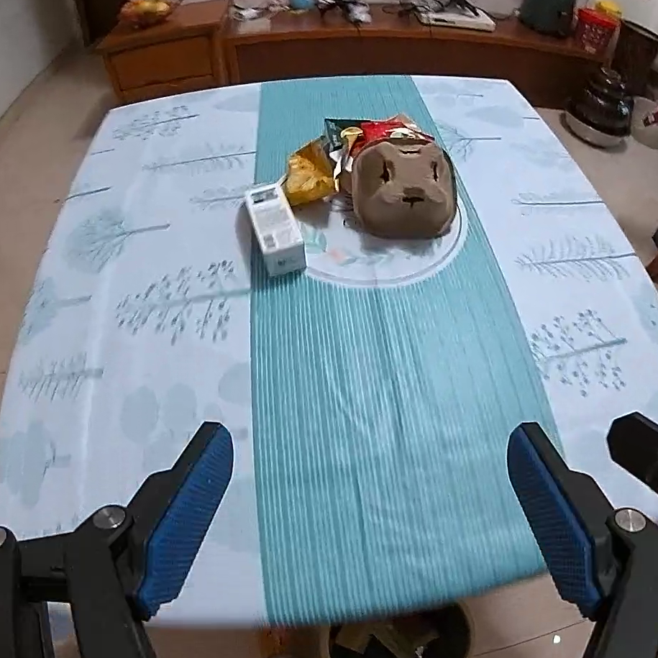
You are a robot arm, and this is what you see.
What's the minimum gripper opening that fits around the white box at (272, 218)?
3.7 cm
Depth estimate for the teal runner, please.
32.0 cm
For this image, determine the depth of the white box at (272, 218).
37.0 cm
